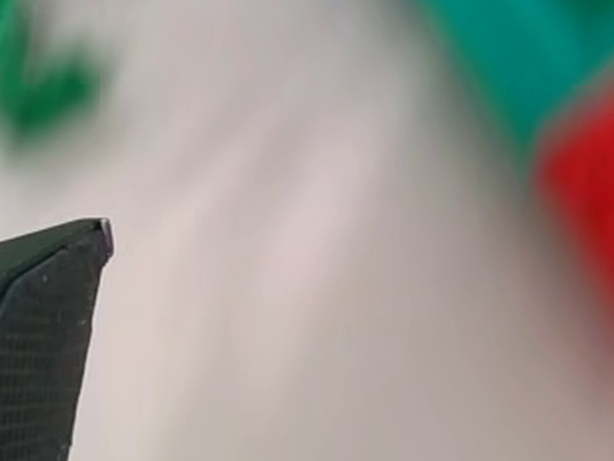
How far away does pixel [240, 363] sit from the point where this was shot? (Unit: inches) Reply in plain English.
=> Seen from the camera, pixel [240, 363] lies at a depth of 7.6 inches.
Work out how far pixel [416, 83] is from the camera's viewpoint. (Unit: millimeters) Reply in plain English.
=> The camera sees pixel [416, 83] at a depth of 246 millimeters.
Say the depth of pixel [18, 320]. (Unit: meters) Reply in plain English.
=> Pixel [18, 320] sits 0.075 meters from the camera.
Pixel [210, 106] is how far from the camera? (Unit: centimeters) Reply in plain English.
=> The depth of pixel [210, 106] is 24.0 centimeters.
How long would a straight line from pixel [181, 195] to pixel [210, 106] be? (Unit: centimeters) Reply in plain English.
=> distance from pixel [181, 195] to pixel [210, 106] is roughly 3.5 centimeters
